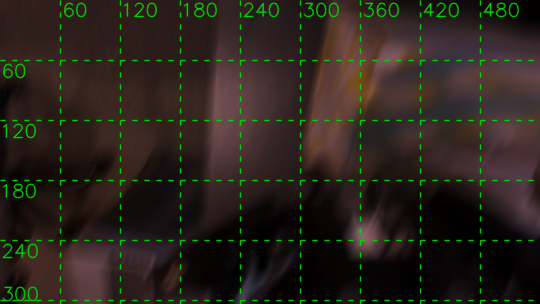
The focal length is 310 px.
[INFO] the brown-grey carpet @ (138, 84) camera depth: 1053 millimeters
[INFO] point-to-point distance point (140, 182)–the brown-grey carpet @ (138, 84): 331 millimeters
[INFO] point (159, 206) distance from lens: 929 millimeters
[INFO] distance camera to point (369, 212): 123 millimeters
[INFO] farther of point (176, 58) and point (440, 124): point (176, 58)
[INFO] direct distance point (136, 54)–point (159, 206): 495 millimeters
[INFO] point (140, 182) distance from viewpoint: 1013 millimeters
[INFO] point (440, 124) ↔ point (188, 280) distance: 102 millimeters
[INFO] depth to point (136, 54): 1006 millimeters
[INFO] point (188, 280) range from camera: 81 millimeters
